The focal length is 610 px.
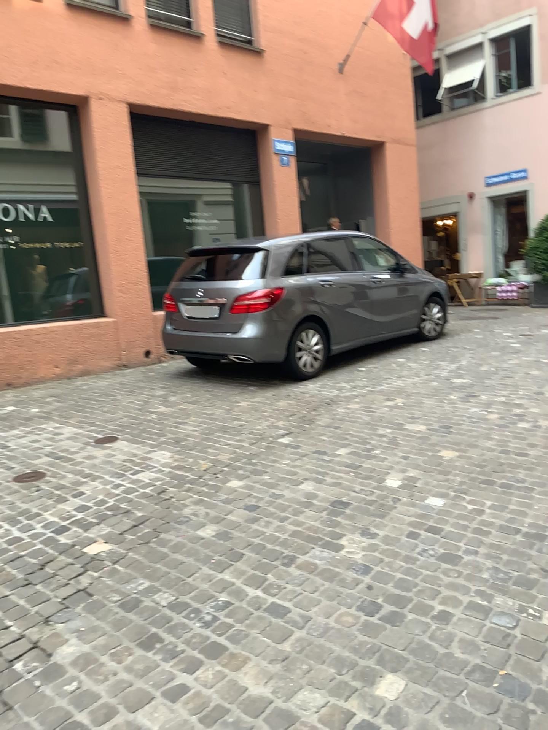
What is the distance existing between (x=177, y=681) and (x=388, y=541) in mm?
1199

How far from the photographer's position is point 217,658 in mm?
2125

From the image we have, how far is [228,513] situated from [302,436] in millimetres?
1331

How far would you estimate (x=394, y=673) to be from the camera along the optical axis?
6.57 feet

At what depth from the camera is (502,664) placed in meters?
2.01

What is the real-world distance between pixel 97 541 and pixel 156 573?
0.47 metres

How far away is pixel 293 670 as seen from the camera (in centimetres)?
205

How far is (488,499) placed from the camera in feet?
10.5

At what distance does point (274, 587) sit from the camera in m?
2.53

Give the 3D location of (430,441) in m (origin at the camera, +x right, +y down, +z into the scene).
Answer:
(1.08, 0.58, 4.15)

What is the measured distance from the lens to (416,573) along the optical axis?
2.56m

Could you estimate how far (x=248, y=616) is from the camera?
2.35m

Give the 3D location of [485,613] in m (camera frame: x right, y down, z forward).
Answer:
(0.80, 0.96, 2.27)

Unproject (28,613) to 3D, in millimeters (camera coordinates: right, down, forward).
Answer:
(-985, 1034, 2447)

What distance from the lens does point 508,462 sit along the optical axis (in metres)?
3.70

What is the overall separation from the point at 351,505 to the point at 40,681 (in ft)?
5.67
